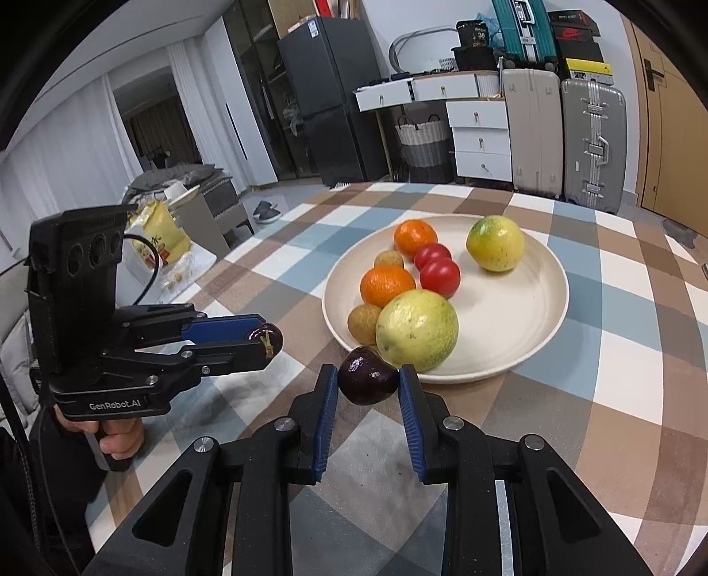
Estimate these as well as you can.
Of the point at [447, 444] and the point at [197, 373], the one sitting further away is the point at [197, 373].
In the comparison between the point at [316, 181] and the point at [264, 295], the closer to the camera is the point at [264, 295].
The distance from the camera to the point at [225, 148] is 297.5 cm.
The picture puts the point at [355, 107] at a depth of 173.7 cm.
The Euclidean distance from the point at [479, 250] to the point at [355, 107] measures 215.2 cm.
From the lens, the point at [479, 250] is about 23.1 cm away.
